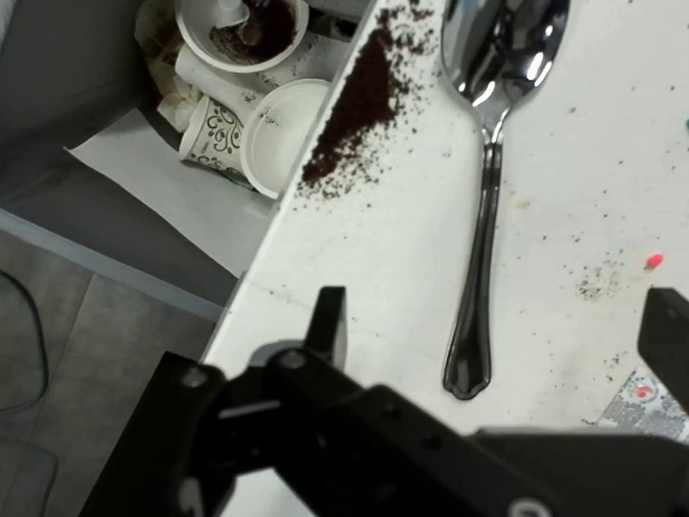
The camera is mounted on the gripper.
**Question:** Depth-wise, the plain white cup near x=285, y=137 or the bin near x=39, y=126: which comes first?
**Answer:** the bin

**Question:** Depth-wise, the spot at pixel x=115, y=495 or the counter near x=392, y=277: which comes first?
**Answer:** the spot at pixel x=115, y=495

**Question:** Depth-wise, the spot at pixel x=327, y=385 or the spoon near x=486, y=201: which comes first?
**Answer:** the spot at pixel x=327, y=385

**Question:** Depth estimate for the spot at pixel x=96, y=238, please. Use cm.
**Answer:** 56.5 centimeters

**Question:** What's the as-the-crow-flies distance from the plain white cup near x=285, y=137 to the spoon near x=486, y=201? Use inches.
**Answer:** 20.3 inches

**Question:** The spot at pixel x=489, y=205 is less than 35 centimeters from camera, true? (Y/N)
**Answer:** Y

